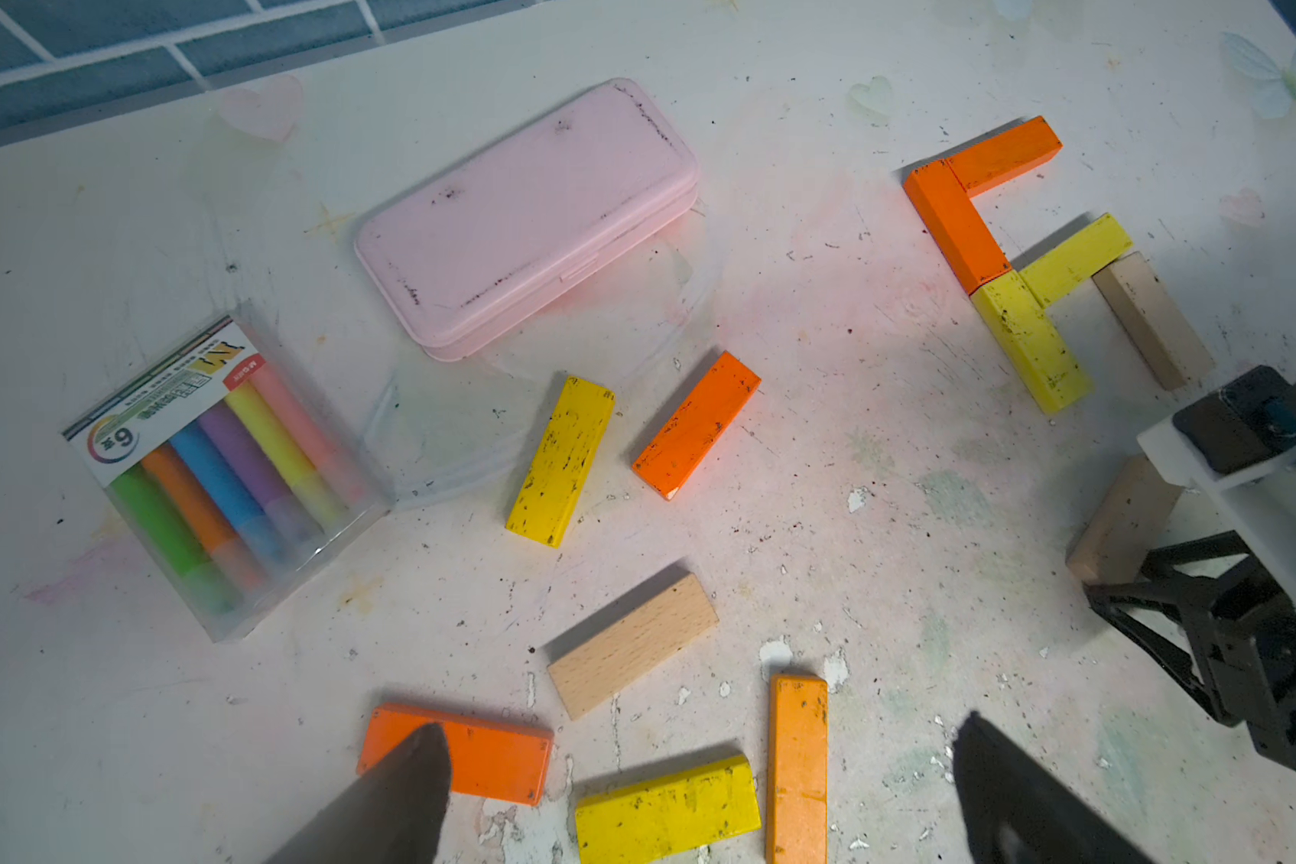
(1) Width across the tan bar at (1151, 319), please.
Solution: It's about 3.6 centimeters across.
